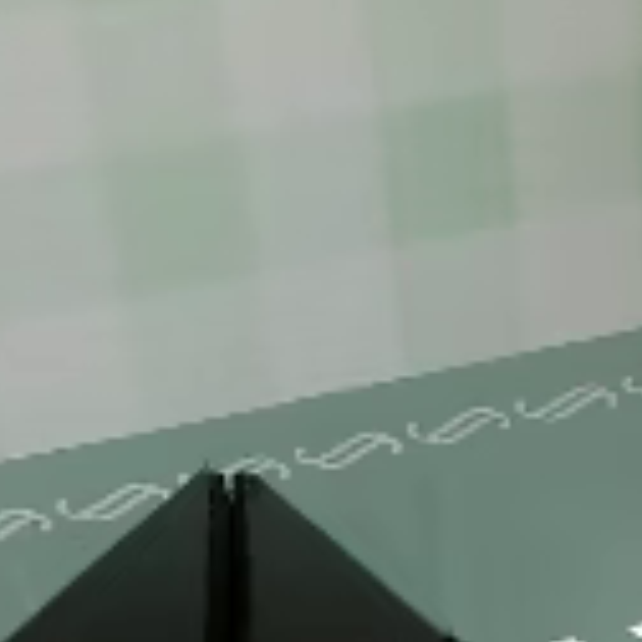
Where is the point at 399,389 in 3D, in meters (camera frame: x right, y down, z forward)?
(0.023, 0.020, 0.362)

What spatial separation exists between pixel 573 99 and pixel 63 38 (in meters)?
0.14

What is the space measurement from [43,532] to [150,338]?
0.207 ft

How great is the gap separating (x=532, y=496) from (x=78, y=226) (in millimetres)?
161

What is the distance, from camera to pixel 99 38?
1.048 feet

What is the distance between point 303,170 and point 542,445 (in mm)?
114

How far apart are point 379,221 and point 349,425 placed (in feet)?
0.20

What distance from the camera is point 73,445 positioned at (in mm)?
340

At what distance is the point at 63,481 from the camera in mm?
341

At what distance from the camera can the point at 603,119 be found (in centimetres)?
36.0

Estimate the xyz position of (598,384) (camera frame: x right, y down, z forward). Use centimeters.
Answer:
(8.4, 1.9, 37.8)

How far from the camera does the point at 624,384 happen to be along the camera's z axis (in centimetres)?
38.0

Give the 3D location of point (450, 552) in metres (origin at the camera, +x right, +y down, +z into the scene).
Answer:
(0.040, 0.071, 0.377)

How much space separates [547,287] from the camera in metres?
0.37

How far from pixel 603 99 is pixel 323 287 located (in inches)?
3.86

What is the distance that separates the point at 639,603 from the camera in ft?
1.31

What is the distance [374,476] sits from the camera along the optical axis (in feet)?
1.20

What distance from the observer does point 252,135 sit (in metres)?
0.34
